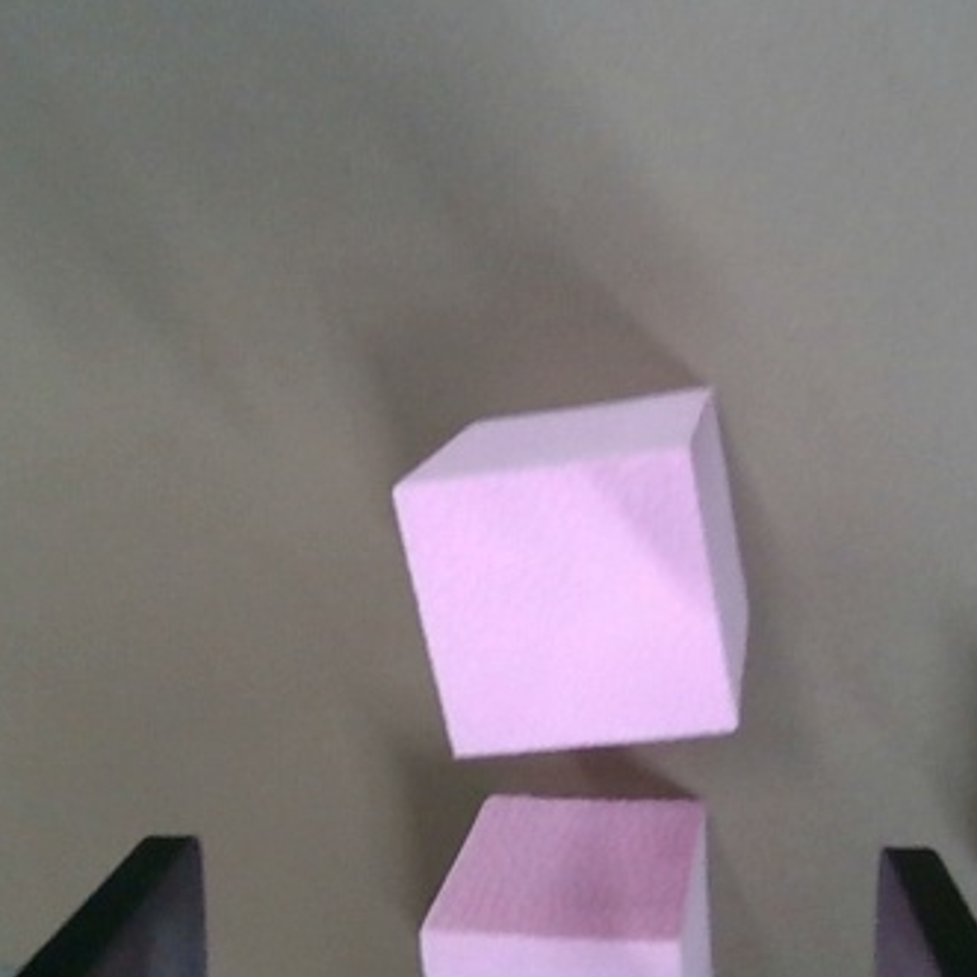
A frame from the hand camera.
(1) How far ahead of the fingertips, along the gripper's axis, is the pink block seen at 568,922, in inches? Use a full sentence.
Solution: The gripper's remaining advance to be level with the pink block seen at 568,922 is 3.5 in.
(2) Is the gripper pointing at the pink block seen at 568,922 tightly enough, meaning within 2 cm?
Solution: Nope
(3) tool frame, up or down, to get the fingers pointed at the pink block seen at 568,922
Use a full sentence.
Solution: To aim directly at the pink block seen at 568,922, the end effector must shift, in its own frame, down.
